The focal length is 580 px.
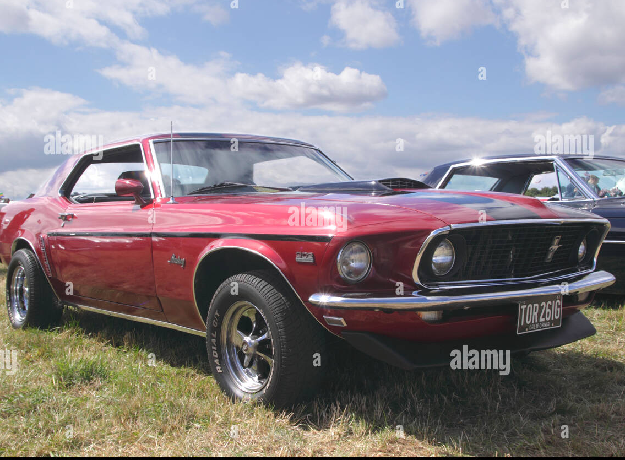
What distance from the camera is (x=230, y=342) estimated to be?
3.00 meters

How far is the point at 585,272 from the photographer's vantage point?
10.4 feet

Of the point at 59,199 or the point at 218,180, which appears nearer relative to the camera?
the point at 218,180

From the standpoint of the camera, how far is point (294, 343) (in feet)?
8.39

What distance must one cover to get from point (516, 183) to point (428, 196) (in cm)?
361

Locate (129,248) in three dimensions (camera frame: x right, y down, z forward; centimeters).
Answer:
(-114, 11, 359)

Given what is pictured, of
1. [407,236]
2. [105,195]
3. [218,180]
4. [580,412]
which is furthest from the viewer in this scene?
[105,195]

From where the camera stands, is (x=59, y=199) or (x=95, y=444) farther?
(x=59, y=199)

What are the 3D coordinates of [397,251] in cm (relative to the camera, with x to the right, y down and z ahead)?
(36, 9, 241)

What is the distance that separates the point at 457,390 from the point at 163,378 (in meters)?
1.64

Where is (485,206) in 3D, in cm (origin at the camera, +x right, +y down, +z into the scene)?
(83, -11, 278)

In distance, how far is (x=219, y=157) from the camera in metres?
3.69

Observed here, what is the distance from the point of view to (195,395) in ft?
9.95

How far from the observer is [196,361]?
368cm

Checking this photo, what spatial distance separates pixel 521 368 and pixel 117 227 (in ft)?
8.82

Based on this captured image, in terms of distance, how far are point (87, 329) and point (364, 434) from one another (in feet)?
9.62

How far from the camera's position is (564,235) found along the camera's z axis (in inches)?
121

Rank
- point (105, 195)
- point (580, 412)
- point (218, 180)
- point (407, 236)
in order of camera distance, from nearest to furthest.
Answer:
point (407, 236) < point (580, 412) < point (218, 180) < point (105, 195)

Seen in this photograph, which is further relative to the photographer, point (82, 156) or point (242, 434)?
point (82, 156)

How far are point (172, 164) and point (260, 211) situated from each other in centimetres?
101

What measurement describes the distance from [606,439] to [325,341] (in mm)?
1342

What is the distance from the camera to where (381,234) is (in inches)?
94.7
